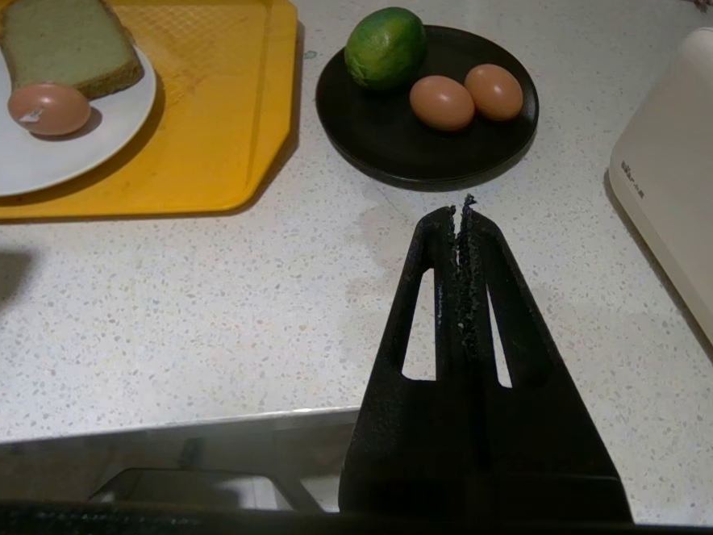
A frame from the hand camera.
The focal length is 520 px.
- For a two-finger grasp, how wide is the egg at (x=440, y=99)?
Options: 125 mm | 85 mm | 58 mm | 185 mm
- 58 mm
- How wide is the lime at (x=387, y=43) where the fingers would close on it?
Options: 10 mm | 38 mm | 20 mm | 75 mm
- 75 mm
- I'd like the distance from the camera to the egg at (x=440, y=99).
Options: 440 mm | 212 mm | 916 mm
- 440 mm
